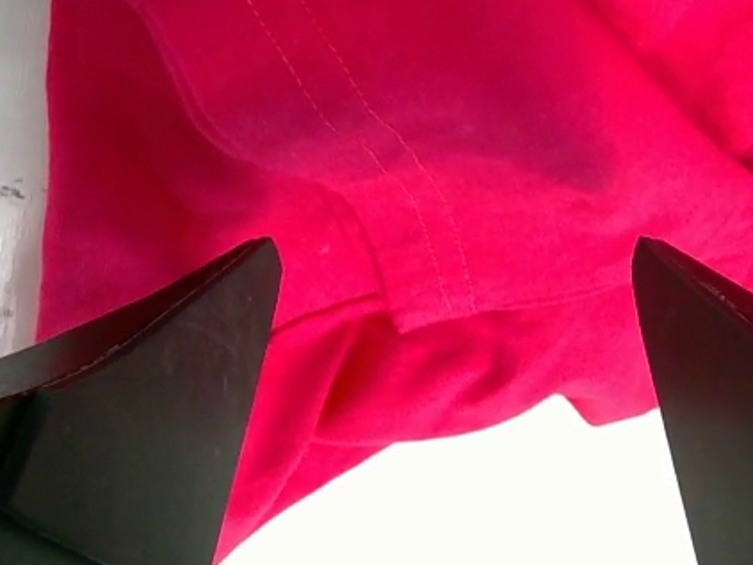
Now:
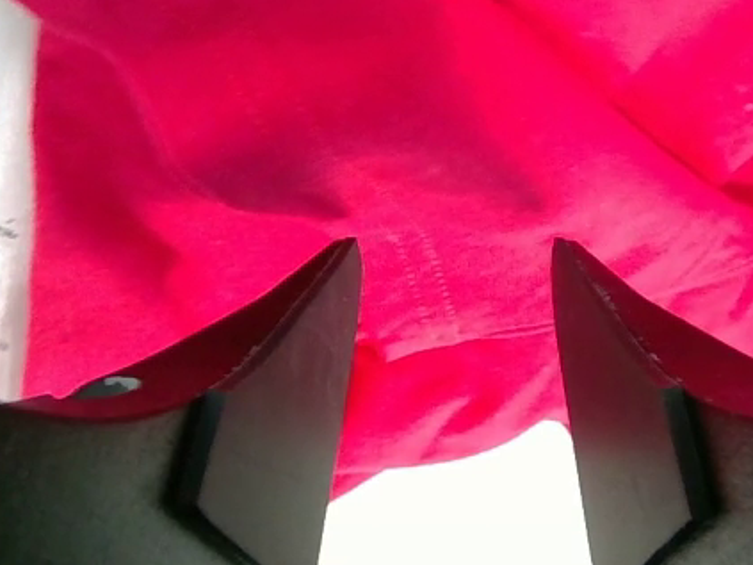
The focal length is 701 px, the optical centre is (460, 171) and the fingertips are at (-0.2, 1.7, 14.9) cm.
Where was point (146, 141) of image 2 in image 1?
[173, 92]
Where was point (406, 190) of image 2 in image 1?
[435, 151]
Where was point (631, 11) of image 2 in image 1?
out of view
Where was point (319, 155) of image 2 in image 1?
[348, 110]
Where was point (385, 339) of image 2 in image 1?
[400, 309]
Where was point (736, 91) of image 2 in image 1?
out of view
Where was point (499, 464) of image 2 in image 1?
[512, 438]
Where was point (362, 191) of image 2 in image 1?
[389, 151]
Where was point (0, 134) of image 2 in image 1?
[13, 86]
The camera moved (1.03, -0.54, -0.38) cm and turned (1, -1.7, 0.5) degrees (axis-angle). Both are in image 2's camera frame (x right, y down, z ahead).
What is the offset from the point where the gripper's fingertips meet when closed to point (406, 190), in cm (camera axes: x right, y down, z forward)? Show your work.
Match in image 1: (435, 151)
Lens distortion: small
With the camera's turn undone = (435, 151) rotated by (-1, 1.7, -0.5) degrees = (456, 163)
Shift in x = 456 − 406 = 50 px
Pixels from centre = 456 − 460 = -4 px
Depth = (focal length × move right − pixels from centre × move ahead) ÷ shift = (701 × 1.03 − (-4) × (-0.38)) ÷ 50 = (722.03 − 1.52) ÷ 50 = 720.51 ÷ 50 = 14.4 cm
Right of the camera = (x − centre x) × depth ÷ focal length = (406 − 460) × 14.4 ÷ 701 = -1.1 cm
Down from the camera = (y − centre y) × depth ÷ focal length = (190 − 171) × 14.4 ÷ 701 = 0.4 cm
Offset = (right, down, depth) − fingertips = (-1.1, 0.4, 14.4) − (-0.2, 1.7, 14.9) = (-0.9, -1.3, -0.5) cm
Would the fingertips close on that exact spot? maybe
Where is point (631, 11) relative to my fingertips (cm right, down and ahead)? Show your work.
Match in image 1: out of view, so can't triangulate
Estimated depth ≈ 13.7 cm
Right of the camera = (x − centre x) × depth ÷ focal length = (631 − 460) × 13.7 ÷ 701 = 3.3 cm
Down from the camera = (y − centre y) × depth ÷ focal length = (11 − 171) × 13.7 ÷ 701 = -3.1 cm
Offset = (right, down, depth) − fingertips = (3.3, -3.1, 13.7) − (-0.2, 1.7, 14.9) = (3.5, -4.8, -1.2) cm
Would the fingertips close on that exact spot? no
